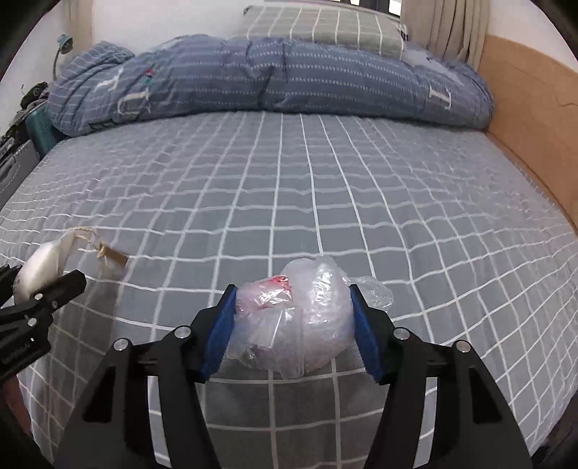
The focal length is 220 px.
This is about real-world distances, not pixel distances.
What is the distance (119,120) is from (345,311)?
0.849 m

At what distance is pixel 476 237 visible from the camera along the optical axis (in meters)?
0.237

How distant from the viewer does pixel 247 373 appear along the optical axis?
0.136 meters

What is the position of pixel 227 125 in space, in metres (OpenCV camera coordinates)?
(-0.157, -0.258, 0.464)

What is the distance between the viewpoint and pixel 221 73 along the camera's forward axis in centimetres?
43.3

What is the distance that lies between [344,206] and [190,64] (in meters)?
0.553

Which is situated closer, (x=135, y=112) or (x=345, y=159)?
(x=345, y=159)

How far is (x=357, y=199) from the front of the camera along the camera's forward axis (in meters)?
0.281

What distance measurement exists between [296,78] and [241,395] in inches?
24.25

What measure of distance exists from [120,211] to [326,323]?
0.311 meters

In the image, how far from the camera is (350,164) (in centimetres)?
35.0

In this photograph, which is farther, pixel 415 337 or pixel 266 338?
pixel 266 338

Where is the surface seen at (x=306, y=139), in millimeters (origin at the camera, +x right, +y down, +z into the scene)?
(25, -192, 420)

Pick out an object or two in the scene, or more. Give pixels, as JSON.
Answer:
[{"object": "crumpled clear plastic bag", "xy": [296, 320]}, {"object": "tan tag", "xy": [115, 257]}]

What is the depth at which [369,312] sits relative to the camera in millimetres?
88

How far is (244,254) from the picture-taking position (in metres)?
0.208

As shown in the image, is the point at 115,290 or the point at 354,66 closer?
the point at 115,290

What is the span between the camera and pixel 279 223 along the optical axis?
241 mm
